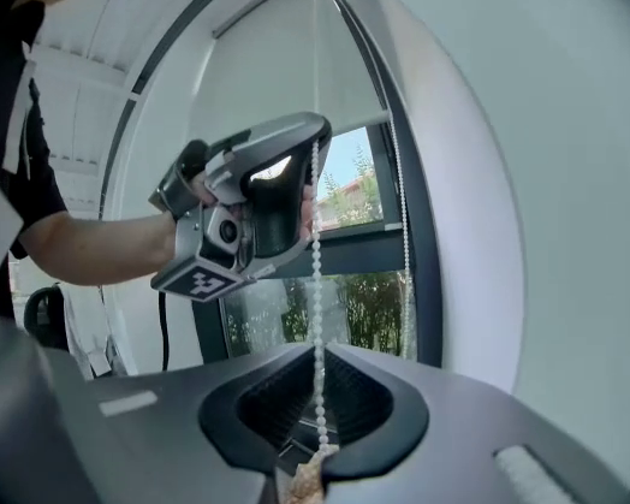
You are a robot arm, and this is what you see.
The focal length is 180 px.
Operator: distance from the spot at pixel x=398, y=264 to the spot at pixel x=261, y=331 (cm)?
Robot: approx. 45.4 cm
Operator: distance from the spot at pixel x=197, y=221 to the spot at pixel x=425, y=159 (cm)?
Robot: approx. 33.1 cm
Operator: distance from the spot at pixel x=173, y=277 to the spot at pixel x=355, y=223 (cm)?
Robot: approx. 33.6 cm
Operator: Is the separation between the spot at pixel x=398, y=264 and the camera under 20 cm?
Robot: no
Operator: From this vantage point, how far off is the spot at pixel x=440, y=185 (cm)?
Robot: approx. 24.5 cm
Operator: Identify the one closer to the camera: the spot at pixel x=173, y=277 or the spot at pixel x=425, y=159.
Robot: the spot at pixel x=173, y=277
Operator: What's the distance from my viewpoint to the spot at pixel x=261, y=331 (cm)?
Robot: approx. 53.6 cm
